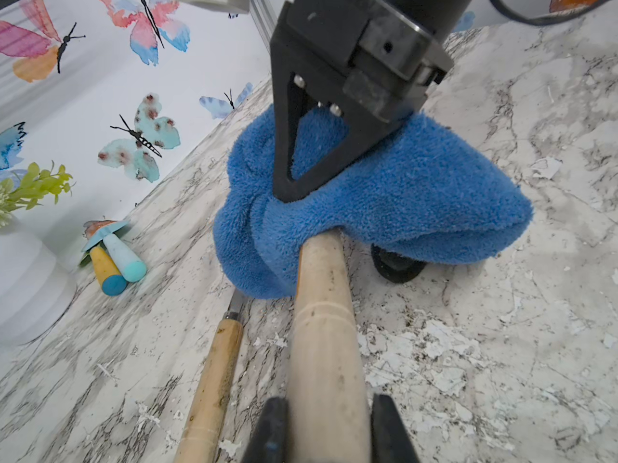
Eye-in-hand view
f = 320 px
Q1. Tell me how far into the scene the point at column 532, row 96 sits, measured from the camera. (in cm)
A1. 31.5 centimetres

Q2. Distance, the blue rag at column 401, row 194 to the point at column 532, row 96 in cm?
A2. 27.7 centimetres

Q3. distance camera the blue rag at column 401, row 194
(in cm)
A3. 13.9 centimetres

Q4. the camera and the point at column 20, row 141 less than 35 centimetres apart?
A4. nope

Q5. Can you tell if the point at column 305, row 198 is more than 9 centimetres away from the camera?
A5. yep

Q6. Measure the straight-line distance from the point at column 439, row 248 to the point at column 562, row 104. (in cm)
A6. 24.5 centimetres

